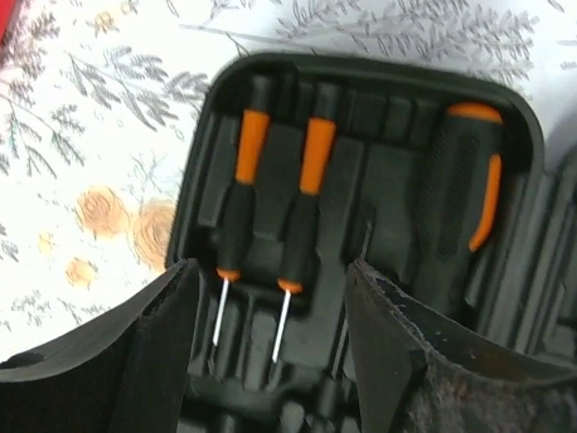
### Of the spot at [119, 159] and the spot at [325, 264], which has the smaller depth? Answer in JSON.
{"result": "spot at [325, 264]"}

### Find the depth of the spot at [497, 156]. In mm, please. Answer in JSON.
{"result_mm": 197}

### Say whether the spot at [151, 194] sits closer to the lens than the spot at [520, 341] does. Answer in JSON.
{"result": false}

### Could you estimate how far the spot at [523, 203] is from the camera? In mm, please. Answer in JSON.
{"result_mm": 196}

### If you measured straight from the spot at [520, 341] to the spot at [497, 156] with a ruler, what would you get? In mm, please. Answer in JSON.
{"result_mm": 77}

